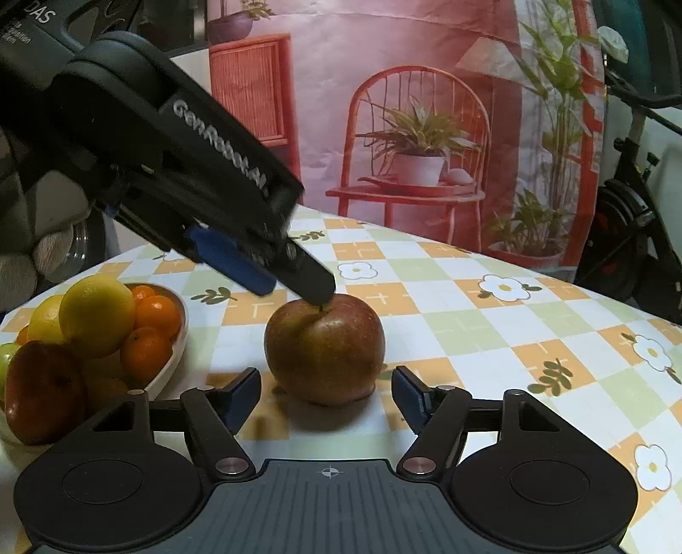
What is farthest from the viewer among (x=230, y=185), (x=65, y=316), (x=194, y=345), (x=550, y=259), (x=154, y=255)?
(x=550, y=259)

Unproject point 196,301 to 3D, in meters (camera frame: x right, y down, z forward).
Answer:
(-0.124, 0.004, 0.287)

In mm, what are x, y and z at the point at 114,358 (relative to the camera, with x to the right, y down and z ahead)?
(-143, 41, 178)

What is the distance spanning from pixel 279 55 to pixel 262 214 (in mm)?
771

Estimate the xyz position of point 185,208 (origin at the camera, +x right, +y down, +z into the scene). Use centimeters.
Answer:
(-4.8, -3.1, 9.9)

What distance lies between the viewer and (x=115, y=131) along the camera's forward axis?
0.06 m

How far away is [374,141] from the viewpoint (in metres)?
0.74

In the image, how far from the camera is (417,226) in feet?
2.84

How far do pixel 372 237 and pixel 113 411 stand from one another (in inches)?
15.05

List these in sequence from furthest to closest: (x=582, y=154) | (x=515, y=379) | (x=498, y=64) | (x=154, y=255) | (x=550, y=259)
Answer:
(x=550, y=259) → (x=582, y=154) → (x=498, y=64) → (x=154, y=255) → (x=515, y=379)

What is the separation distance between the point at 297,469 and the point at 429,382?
0.15 metres

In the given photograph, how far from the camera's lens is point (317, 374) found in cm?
15.2

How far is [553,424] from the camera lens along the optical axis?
61 millimetres

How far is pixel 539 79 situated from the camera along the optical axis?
2.017 feet

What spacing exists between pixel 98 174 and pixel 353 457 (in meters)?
0.17

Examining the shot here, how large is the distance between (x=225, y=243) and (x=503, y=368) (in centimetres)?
19.6

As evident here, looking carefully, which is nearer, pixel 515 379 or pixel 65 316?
pixel 65 316

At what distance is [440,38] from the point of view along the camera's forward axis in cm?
58.1

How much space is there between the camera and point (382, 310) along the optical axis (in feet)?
0.87

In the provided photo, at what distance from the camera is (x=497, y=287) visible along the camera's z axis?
11.49 inches

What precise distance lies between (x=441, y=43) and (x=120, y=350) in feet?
3.01

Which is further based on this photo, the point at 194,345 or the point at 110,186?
the point at 194,345

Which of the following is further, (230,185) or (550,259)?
(550,259)
